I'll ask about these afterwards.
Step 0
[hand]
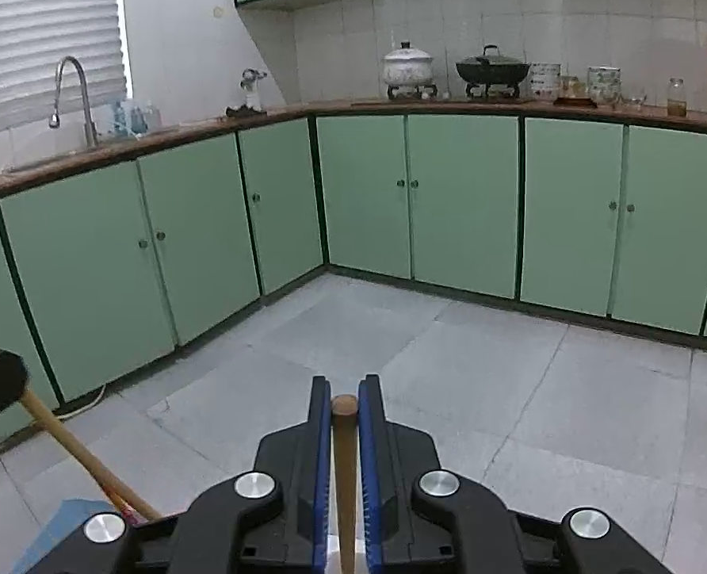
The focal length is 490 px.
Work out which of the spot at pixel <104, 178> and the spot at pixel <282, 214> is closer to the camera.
The spot at pixel <104, 178>

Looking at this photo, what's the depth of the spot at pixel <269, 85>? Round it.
2.5 m

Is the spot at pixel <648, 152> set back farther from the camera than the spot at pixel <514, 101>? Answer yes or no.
No

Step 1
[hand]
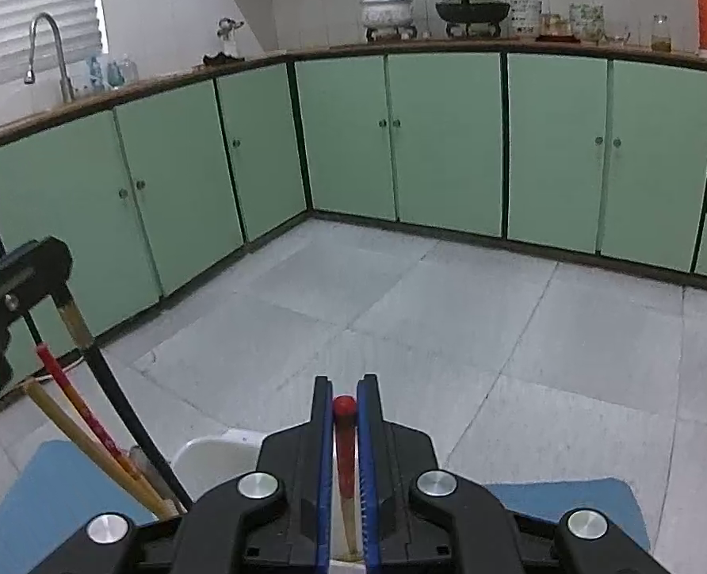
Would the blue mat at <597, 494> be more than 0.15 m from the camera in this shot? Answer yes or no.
Yes

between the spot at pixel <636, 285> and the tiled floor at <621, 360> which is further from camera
The spot at pixel <636, 285>

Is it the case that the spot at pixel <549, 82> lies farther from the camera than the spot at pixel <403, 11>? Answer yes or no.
No

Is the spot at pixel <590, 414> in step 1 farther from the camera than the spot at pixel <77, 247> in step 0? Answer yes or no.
No

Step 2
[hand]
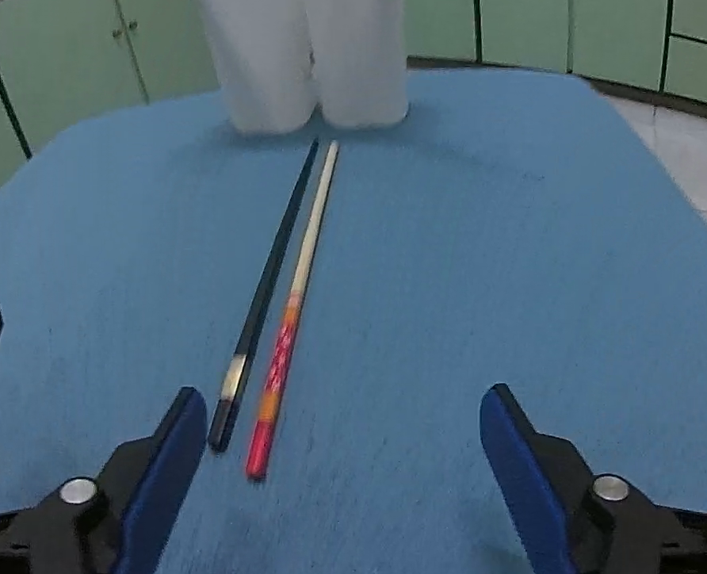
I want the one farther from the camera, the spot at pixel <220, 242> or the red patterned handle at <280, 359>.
The spot at pixel <220, 242>

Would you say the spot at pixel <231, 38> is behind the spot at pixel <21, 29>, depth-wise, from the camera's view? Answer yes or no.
No

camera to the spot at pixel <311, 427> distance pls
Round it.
0.2 m

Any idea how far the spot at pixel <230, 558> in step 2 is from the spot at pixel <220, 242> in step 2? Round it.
0.2 m

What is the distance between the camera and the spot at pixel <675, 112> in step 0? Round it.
1.3 m

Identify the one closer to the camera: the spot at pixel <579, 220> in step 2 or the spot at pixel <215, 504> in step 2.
The spot at pixel <215, 504> in step 2

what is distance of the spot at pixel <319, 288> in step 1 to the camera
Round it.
1.7 m

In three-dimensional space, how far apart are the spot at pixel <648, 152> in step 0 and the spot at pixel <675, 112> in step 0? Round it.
0.2 m

